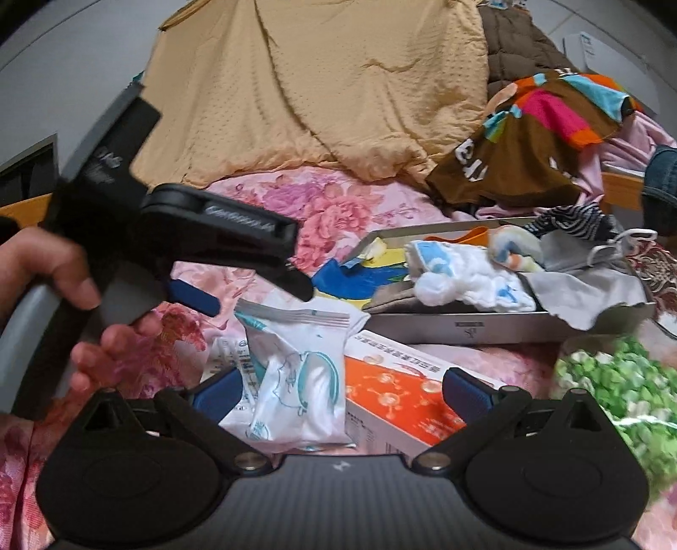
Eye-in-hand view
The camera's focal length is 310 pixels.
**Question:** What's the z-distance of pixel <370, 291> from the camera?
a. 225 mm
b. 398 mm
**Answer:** b

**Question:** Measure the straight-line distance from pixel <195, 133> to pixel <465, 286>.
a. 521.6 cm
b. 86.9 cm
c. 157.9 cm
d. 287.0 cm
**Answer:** b

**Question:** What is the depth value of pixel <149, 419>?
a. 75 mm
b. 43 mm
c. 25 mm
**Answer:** a

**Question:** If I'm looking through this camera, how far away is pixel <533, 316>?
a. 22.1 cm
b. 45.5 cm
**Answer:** a

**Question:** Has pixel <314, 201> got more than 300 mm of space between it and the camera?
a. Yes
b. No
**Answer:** a

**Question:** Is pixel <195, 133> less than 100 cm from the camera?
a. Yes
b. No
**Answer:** a

